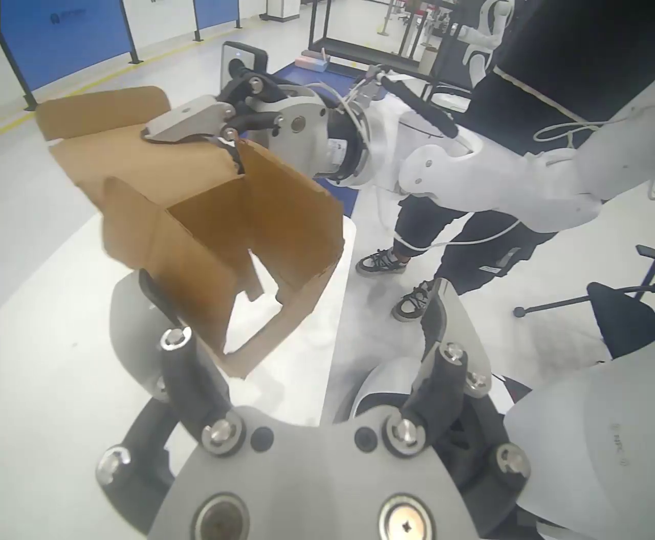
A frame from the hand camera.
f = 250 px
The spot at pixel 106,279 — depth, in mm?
450 mm.
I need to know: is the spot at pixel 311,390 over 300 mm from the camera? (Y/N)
Y.
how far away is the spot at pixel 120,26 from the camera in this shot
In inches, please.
95.5 in.
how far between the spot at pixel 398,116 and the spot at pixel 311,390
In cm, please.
38.4 cm.
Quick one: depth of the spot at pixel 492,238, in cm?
69.4 cm.
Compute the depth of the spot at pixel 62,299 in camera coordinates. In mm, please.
413 mm.
